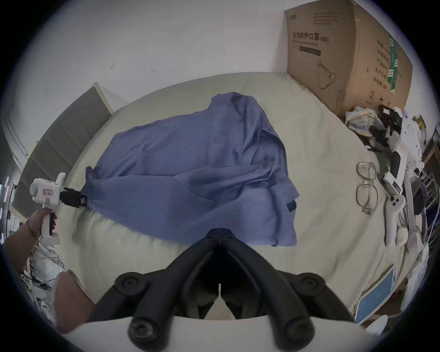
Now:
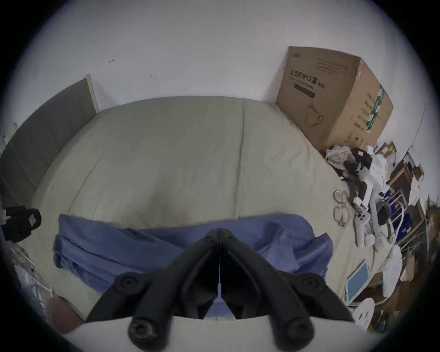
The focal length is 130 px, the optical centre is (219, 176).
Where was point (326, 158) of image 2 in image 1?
[346, 123]
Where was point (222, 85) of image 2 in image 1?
[224, 62]
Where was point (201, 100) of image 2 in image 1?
[204, 81]
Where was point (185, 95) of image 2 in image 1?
[190, 80]
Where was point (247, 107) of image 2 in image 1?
[252, 79]
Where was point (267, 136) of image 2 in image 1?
[269, 102]
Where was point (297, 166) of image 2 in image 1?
[305, 131]
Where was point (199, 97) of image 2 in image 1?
[202, 79]
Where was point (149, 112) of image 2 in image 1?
[153, 103]
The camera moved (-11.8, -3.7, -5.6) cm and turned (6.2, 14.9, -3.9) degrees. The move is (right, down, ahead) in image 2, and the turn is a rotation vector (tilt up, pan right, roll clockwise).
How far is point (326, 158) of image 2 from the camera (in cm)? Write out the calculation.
In image 1: (346, 123)
Lens distortion: too large to triangulate
Depth by eye ~ 44.4 cm
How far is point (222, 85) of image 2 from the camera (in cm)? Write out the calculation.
In image 1: (224, 62)
Lens distortion: too large to triangulate
Depth by eye ~ 76.1 cm
